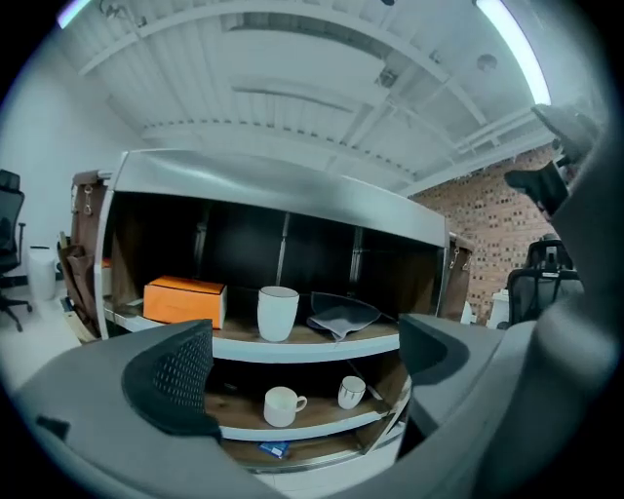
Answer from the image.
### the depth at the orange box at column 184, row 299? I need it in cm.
21.8 centimetres

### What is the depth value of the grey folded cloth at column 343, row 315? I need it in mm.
371 millimetres

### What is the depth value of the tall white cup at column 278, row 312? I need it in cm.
24.3 centimetres

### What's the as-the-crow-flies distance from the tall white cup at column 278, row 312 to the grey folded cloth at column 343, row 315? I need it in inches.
8.1 inches

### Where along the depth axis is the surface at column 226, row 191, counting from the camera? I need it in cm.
18.7 centimetres

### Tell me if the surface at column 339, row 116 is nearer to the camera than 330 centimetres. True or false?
true

